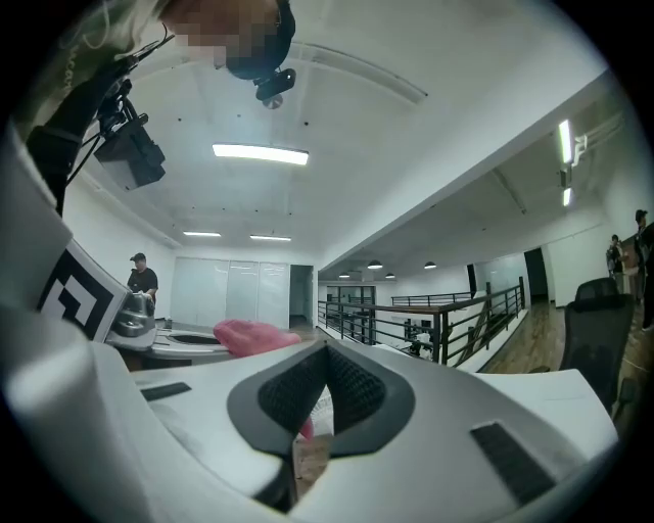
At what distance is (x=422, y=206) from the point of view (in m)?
1.547

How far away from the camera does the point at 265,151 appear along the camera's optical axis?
1.479 metres

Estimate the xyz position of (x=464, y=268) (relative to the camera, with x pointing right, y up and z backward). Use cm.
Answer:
(514.5, -34.9, -457.9)

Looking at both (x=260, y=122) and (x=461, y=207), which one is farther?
(x=461, y=207)

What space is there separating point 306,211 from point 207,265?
12.078ft

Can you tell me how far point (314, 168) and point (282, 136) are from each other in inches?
34.30

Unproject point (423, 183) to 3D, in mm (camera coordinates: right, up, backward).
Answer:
(1073, 832, -1429)

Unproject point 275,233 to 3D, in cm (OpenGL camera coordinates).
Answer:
(-172.3, 86.5, -505.9)

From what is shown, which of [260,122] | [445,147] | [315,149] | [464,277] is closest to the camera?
[445,147]

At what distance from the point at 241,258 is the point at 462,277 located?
26.019 feet

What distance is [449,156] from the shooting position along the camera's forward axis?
108.1 centimetres

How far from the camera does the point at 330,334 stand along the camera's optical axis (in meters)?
3.754

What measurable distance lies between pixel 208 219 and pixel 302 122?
13.855 feet

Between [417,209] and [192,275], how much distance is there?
6.124 m

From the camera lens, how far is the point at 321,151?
2337mm

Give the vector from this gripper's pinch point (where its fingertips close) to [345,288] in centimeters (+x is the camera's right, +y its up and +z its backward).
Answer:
(84.4, -120.4, -627.1)

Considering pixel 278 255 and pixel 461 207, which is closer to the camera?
pixel 461 207

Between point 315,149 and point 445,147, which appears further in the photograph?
point 315,149

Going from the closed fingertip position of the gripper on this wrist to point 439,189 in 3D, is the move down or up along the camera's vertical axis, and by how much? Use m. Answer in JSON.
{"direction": "up", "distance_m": 0.733}

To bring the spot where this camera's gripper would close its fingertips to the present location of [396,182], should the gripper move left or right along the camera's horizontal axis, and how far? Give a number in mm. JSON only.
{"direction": "right", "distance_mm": 972}

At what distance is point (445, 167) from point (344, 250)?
252.1cm

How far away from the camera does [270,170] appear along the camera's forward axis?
8.942 ft

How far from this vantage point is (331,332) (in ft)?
12.953

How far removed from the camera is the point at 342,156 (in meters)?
2.430

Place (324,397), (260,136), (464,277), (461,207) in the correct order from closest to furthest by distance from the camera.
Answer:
(324,397)
(260,136)
(461,207)
(464,277)

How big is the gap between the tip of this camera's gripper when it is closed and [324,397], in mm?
632

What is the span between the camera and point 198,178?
260.6 cm
